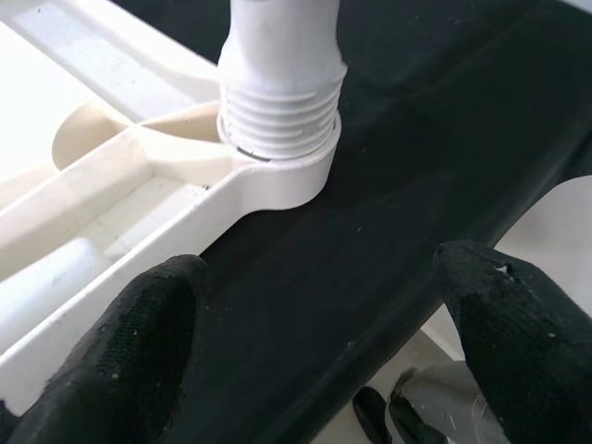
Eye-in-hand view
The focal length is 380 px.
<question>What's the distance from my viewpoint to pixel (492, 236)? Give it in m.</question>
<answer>Approx. 0.240 m.</answer>
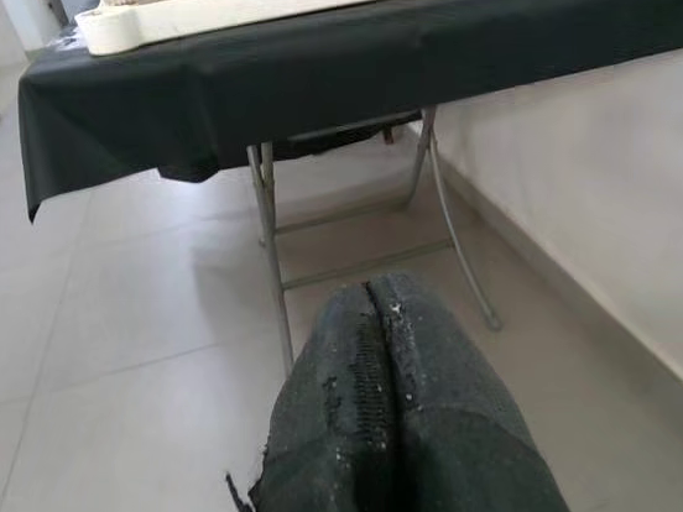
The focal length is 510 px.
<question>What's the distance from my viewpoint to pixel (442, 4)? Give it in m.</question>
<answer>Approx. 0.532 m.</answer>
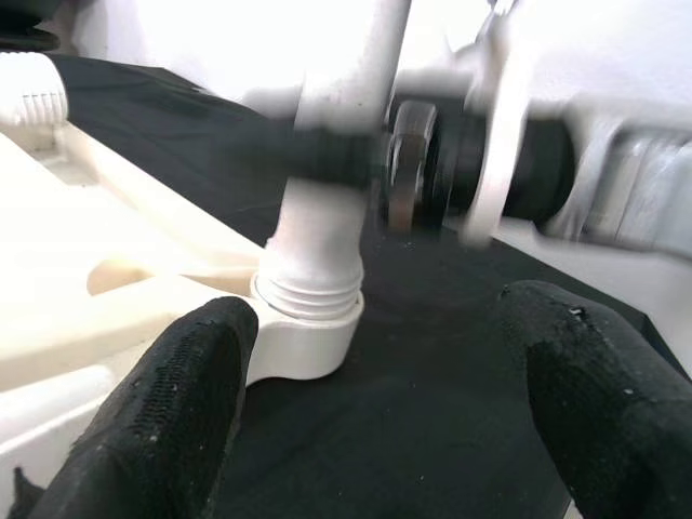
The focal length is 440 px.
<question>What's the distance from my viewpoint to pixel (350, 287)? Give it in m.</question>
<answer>Approx. 0.206 m.</answer>
